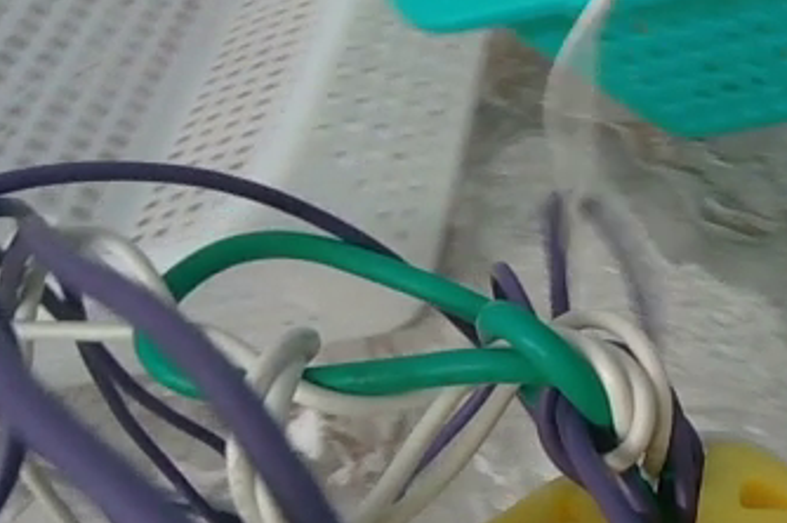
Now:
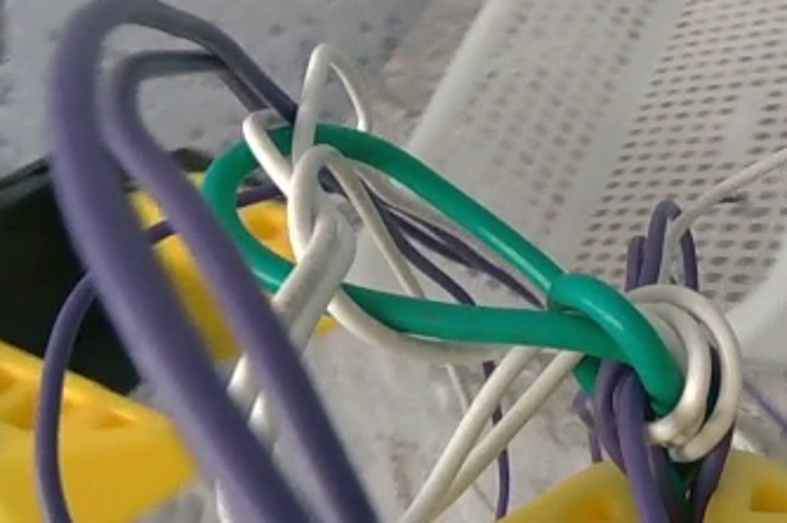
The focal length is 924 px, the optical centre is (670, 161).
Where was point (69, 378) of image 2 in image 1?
out of view
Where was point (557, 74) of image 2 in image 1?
[71, 60]
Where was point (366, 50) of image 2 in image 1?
out of view
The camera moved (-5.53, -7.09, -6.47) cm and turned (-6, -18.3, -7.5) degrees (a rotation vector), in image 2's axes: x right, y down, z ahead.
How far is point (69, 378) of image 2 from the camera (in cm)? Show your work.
Match in image 1: out of view, so can't triangulate
Estimated depth ≈ 18.9 cm
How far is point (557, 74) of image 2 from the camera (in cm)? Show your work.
Match in image 1: (71, 60)
Lens distortion: small
Without the rotation = (71, 60) rotated by (6, 18.3, 7.5) degrees = (442, -71)
Disparity in y = -71 - 74 = -145 px
Pixels from centre = -71 - 161 = -232 px
Depth = (focal length × move down - pixels from centre × move ahead) / disparity = (924 × (-7.09) - (-232) × (-6.47)) / (-145) = (-6551.16 - 1501.04) / (-145) = -8052.2 / (-145) = 55.5 cm
